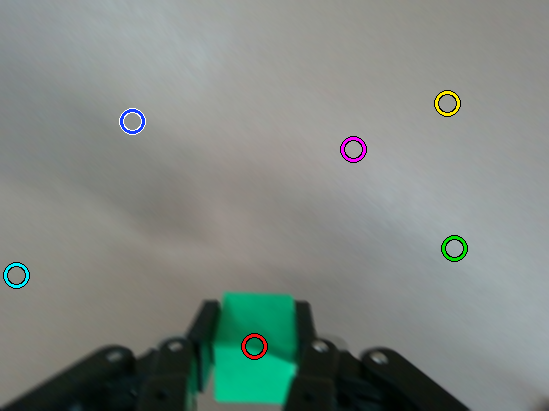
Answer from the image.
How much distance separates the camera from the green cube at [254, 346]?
approximately 13 cm

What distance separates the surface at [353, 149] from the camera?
approximately 24 cm

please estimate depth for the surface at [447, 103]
approximately 24 cm

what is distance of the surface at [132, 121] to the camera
approximately 23 cm

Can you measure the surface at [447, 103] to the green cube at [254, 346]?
approximately 21 cm

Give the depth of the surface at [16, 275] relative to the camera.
approximately 25 cm

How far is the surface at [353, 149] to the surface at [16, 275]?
approximately 27 cm

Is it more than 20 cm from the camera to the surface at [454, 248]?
yes

